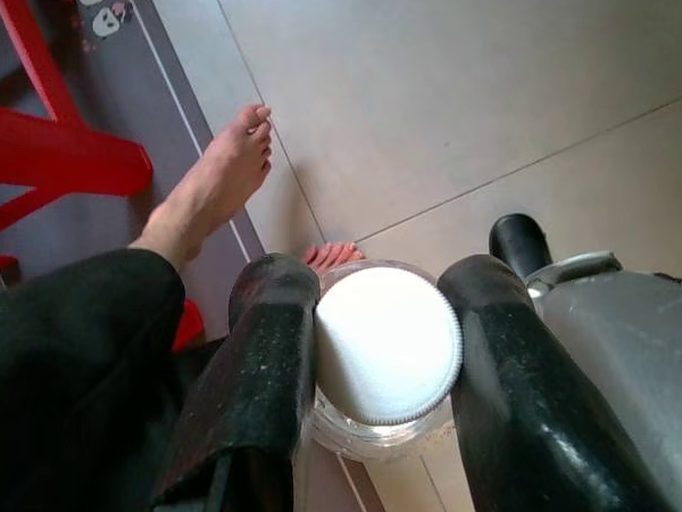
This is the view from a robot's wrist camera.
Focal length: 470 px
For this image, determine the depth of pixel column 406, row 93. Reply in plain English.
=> The z-distance from the camera to pixel column 406, row 93 is 60 cm.
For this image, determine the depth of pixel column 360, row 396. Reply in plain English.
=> The z-distance from the camera to pixel column 360, row 396 is 8 cm.
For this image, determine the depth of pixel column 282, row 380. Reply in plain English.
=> The z-distance from the camera to pixel column 282, row 380 is 6 cm.
